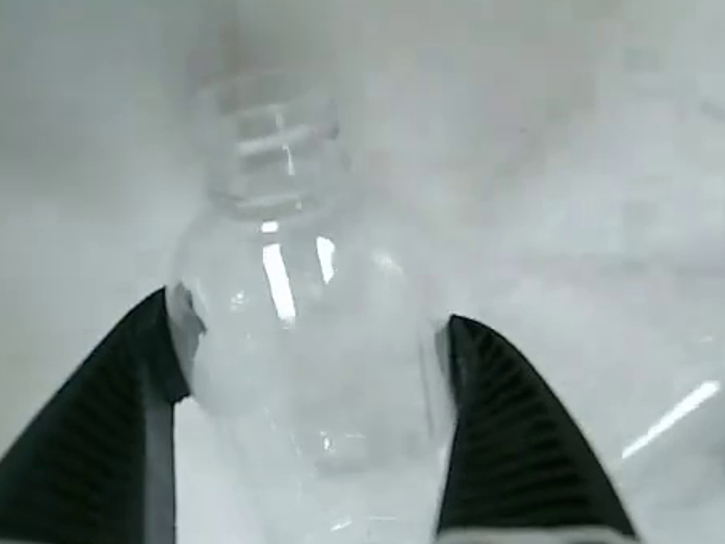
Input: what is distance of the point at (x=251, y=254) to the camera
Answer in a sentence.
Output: The depth of the point at (x=251, y=254) is 153mm.
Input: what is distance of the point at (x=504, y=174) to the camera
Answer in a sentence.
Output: The depth of the point at (x=504, y=174) is 148mm.
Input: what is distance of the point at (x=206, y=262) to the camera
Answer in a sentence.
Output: The depth of the point at (x=206, y=262) is 151mm.
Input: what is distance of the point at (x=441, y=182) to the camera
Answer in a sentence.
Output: The depth of the point at (x=441, y=182) is 147mm.
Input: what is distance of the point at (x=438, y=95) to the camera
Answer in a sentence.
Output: The depth of the point at (x=438, y=95) is 139mm.
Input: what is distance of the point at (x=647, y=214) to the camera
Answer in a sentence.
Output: The depth of the point at (x=647, y=214) is 157mm.
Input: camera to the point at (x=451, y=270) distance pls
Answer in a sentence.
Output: The image puts the point at (x=451, y=270) at a depth of 157mm.
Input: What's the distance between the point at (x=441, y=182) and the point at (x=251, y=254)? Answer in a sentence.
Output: The 3D distance between the point at (x=441, y=182) and the point at (x=251, y=254) comes to 43mm.
